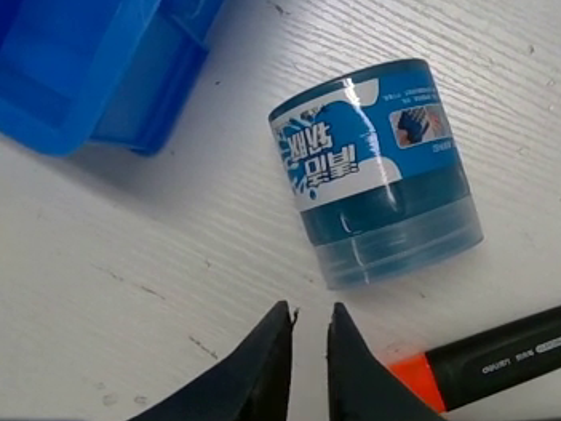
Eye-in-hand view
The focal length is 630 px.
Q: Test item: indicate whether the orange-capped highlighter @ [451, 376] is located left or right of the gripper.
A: right
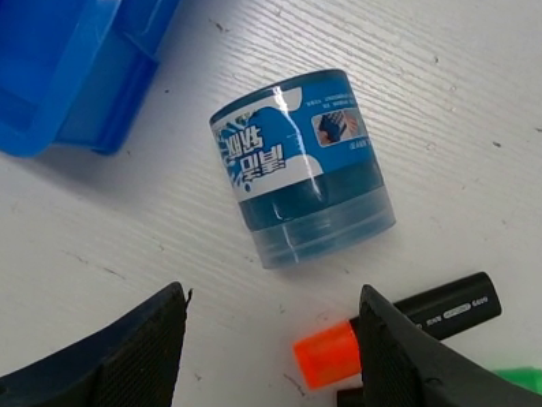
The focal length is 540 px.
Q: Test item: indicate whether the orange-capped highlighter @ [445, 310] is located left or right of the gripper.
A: right
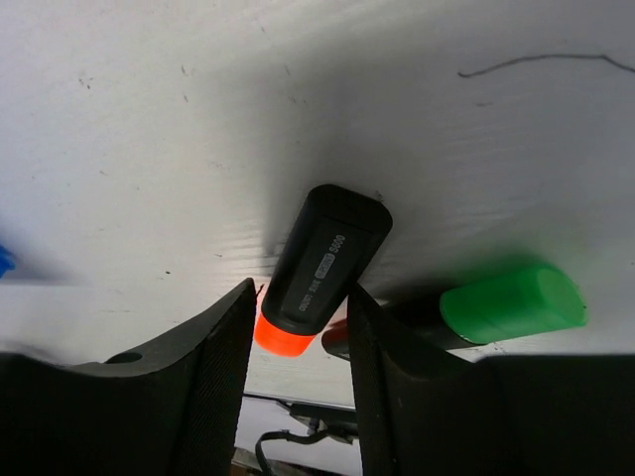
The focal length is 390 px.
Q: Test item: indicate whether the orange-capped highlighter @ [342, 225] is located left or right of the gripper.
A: right
